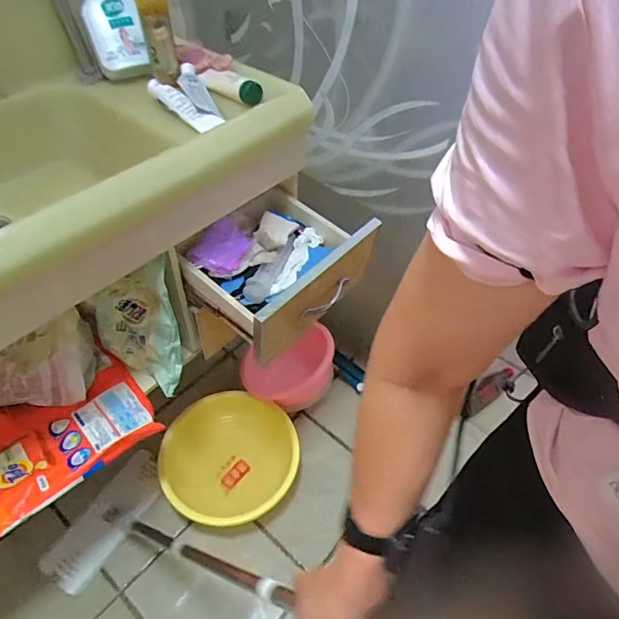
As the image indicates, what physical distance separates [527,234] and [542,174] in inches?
1.04

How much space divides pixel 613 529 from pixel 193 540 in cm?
92.3

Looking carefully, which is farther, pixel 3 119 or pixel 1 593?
pixel 1 593

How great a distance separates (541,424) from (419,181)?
62.1cm

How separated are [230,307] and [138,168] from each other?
0.271 m

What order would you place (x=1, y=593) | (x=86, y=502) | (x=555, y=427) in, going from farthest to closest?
1. (x=86, y=502)
2. (x=1, y=593)
3. (x=555, y=427)

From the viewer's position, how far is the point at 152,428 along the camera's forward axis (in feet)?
2.763

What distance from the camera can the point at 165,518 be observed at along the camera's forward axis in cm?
113.0

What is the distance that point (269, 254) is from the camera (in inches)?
32.04

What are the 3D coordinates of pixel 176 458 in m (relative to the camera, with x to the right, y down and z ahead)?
(-0.324, 0.363, 1.118)

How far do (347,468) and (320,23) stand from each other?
38.74 inches

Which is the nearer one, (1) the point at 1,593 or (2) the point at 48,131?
(2) the point at 48,131

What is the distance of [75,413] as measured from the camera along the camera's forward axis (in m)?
0.850

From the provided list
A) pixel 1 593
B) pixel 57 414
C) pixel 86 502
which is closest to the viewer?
pixel 57 414

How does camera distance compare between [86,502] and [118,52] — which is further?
[86,502]

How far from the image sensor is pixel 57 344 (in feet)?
2.867

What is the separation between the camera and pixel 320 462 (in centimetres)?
114.9

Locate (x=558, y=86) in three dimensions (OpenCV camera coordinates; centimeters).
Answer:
(8.3, -7.4, 15.2)

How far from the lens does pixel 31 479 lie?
75.4cm

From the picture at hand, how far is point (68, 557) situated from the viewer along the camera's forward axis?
3.346 ft

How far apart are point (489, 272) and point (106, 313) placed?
83.6 cm

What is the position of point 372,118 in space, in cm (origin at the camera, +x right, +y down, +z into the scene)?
(12.3, -37.5, 90.1)

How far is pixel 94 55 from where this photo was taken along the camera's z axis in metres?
0.873
